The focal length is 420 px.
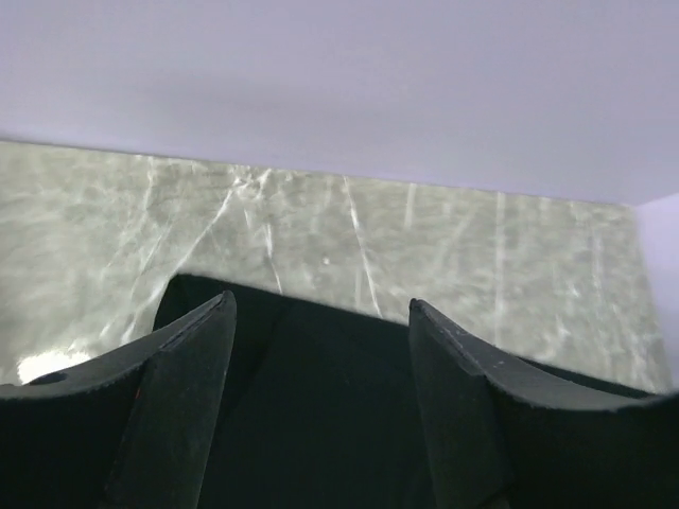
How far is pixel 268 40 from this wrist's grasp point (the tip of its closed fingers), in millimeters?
161

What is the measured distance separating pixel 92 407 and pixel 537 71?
31.2 cm

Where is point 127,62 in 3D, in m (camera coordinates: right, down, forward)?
(-0.121, -0.112, 0.236)

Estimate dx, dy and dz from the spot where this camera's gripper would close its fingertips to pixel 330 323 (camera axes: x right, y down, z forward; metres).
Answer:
(-0.001, 0.046, 0.250)

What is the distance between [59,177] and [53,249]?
0.191 ft

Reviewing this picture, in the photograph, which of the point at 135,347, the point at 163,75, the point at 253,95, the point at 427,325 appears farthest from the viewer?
the point at 253,95

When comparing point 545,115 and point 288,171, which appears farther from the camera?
point 288,171

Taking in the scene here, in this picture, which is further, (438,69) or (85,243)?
(85,243)

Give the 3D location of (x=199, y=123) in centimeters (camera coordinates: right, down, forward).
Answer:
(-10.5, -10.2, 31.4)

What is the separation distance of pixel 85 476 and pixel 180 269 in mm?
301

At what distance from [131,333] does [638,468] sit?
0.344 meters

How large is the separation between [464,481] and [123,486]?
0.215ft

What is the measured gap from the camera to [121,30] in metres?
0.211

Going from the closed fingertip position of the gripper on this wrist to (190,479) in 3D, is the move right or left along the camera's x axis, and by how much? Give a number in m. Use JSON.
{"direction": "left", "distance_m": 0.032}

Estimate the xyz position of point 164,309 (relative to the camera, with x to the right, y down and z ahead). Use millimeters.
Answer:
(-141, 42, 338)

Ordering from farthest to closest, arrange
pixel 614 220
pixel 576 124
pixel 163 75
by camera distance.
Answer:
pixel 614 220, pixel 576 124, pixel 163 75

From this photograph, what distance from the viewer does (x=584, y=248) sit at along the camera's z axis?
0.626 m

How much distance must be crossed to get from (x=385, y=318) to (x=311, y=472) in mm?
162

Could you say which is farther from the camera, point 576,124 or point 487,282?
point 487,282

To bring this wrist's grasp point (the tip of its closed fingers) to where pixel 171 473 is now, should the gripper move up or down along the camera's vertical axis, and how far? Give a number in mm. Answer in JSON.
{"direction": "down", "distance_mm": 32}

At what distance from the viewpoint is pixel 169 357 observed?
92 millimetres

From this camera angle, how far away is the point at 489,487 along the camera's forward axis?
0.071m

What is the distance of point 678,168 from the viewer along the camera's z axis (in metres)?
0.528

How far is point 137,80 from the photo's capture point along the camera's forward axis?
0.254m

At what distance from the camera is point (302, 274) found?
402mm

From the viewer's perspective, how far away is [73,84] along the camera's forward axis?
25.3 cm

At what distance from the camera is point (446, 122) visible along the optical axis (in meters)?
0.344
